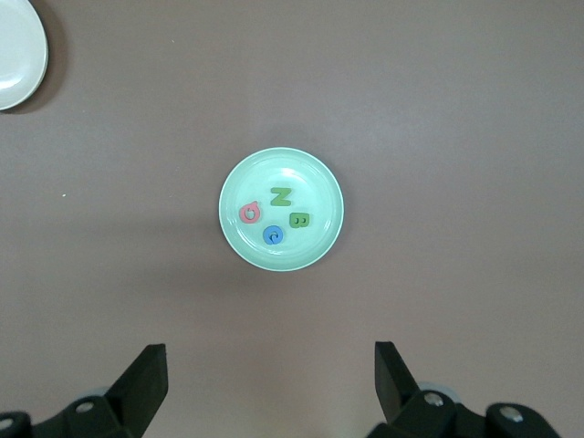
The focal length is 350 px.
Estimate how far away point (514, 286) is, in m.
0.596
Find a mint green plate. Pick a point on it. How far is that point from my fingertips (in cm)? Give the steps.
Where the fingertips would meet: at (270, 349), depth ≈ 16.4 cm
Mint green plate: at (280, 200), depth ≈ 57.9 cm
Forward = object depth - fingertip depth = 57.9 - 16.4 = 41.5 cm
Right of the fingertips ≈ -1.1 cm
Down from the fingertips ≈ -9.3 cm
Straight-line distance = √(forward² + right² + down²) = √(41.5² + (-1.1)² + (-9.3)²) = 42.5 cm
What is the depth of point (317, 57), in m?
0.550
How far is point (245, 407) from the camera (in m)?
0.637
